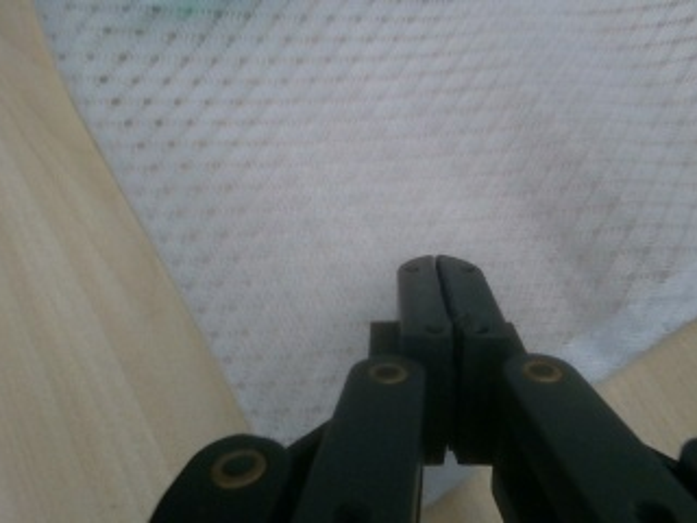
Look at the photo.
The point at (179, 175) lies at roughly 5 inches from the camera.
The point at (188, 454) lies at roughly 5 inches from the camera.
The point at (580, 293) lies at roughly 5 inches from the camera.
The point at (42, 22) lies at roughly 6 inches from the camera.
The point at (554, 216) lies at roughly 5 inches from the camera.
